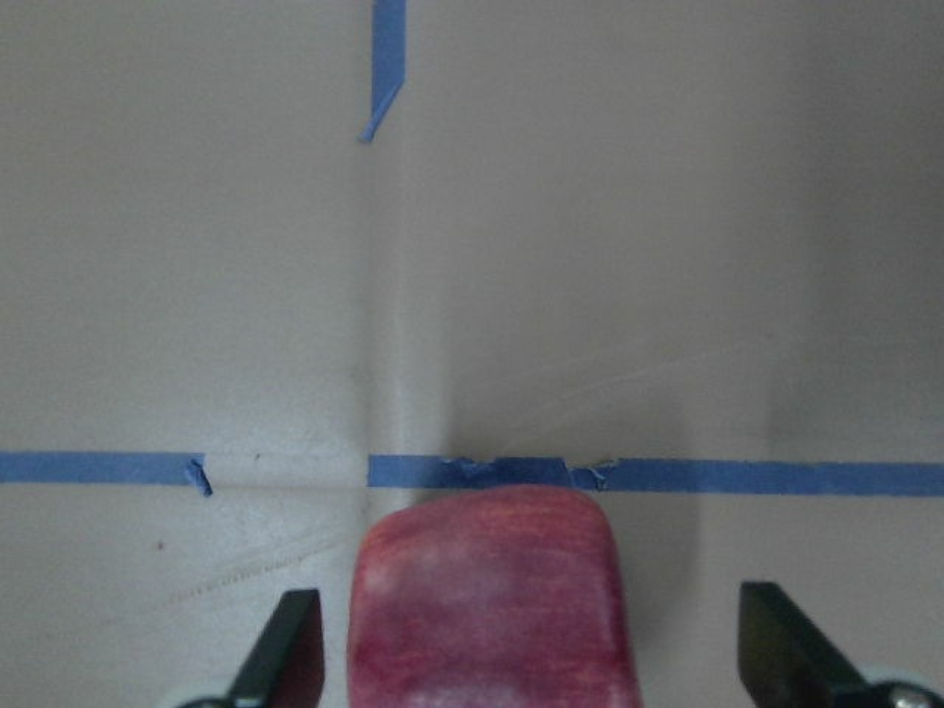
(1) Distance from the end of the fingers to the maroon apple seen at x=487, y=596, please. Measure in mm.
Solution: 14 mm.
